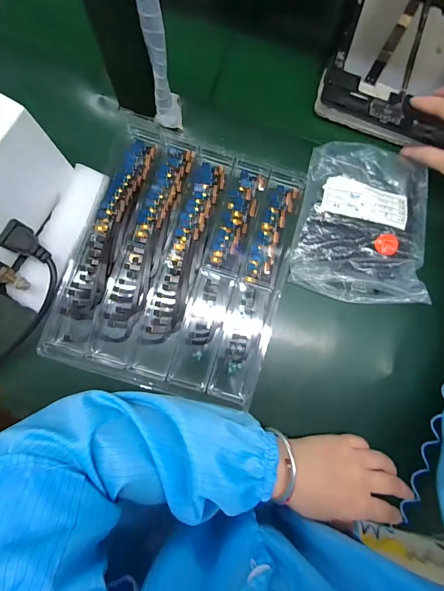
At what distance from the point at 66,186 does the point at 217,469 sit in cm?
31.4

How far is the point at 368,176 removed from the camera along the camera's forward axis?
342mm

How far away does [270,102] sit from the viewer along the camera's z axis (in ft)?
1.233

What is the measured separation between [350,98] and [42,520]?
48.1 cm

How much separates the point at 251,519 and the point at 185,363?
14.9cm

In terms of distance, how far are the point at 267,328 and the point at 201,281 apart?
8.8cm

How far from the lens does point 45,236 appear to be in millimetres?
328

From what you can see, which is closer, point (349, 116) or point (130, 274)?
point (130, 274)

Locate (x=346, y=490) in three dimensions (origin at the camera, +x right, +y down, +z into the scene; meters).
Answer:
(0.112, 0.176, 0.278)

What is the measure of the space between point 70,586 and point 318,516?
0.656 feet

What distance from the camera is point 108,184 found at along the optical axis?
1.093 feet

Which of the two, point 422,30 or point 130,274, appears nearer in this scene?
point 130,274

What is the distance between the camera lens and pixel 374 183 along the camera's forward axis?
1.126 ft

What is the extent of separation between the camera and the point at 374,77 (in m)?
0.363

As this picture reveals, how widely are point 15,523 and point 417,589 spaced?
261mm

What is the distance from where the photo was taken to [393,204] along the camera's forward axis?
1.120 feet

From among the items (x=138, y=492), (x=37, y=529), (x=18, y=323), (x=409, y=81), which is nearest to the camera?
(x=37, y=529)

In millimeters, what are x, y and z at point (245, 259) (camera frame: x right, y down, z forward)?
(26, -40, 341)

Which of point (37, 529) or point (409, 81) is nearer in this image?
point (37, 529)

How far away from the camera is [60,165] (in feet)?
0.994

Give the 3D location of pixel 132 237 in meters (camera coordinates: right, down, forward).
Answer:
(-0.095, -0.061, 0.326)

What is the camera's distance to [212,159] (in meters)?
0.349

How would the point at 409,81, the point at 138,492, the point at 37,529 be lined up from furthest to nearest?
the point at 409,81 > the point at 138,492 > the point at 37,529
